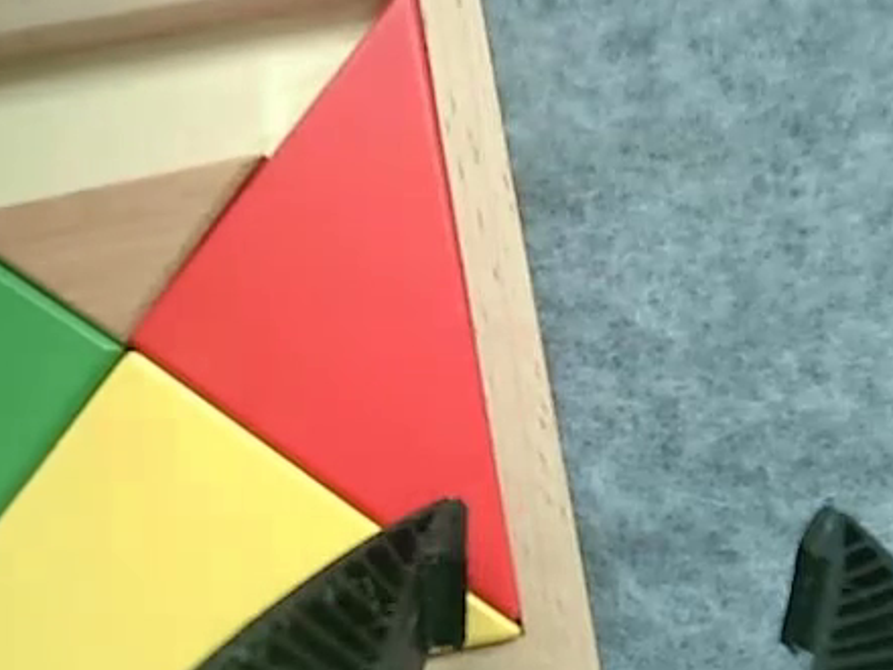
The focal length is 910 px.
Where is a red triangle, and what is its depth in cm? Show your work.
Position in the image: (313, 317)
Endpoints: (151, 355), (465, 302)
Span in the image = sqrt((465 - 151)**2 + (355 - 302)**2) = 318 px
Real span ~ 4.6 cm
Distance = focal length * real span / span in the image = 910 * 4.6 / 318 = 13.2 cm
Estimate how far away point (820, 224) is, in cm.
14.6
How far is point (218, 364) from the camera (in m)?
0.133
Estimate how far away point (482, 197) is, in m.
0.137
